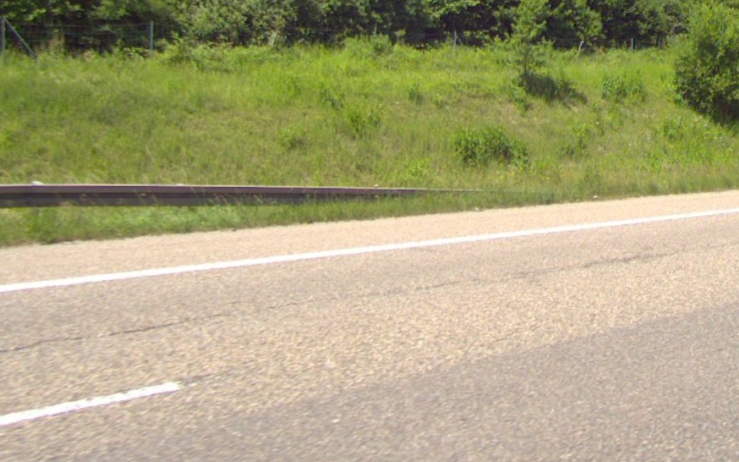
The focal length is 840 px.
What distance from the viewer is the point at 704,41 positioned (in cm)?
2868

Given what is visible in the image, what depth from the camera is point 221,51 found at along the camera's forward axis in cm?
2520

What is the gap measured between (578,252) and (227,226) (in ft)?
17.8

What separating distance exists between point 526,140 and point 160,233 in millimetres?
12323

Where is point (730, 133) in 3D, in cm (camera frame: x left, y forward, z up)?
(-1266, 2797, 319)

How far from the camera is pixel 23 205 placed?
11.7m

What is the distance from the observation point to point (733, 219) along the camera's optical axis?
505 inches

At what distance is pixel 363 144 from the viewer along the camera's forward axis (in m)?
19.0

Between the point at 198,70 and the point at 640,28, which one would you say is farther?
the point at 640,28

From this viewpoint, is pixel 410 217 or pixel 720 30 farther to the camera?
pixel 720 30

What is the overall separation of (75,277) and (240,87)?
1206 centimetres

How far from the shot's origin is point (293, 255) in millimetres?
9963

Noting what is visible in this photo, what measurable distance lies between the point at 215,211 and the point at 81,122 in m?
5.36

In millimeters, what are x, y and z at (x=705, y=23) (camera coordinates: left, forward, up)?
(-11925, 28101, 7024)

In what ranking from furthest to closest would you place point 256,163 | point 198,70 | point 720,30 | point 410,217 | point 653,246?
point 720,30
point 198,70
point 256,163
point 410,217
point 653,246

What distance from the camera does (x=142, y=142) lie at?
55.6 ft

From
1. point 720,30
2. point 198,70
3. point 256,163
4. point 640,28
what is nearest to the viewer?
point 256,163

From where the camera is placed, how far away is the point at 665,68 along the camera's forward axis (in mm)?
31270

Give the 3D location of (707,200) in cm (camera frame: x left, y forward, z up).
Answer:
(-680, 1629, 55)

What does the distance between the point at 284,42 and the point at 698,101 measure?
1502 centimetres

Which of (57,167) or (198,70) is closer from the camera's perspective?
(57,167)

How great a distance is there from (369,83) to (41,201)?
11.7 metres

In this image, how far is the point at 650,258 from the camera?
9332mm
